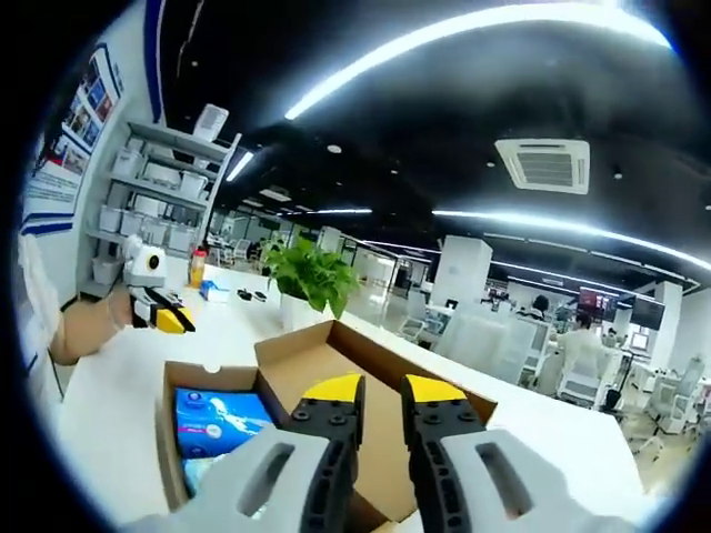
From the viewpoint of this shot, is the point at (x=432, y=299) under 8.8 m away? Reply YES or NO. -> YES
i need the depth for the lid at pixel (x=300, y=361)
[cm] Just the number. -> 34.2
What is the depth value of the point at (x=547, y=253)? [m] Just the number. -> 4.331
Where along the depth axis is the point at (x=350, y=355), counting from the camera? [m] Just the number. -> 0.359
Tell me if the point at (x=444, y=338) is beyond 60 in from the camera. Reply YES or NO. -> NO
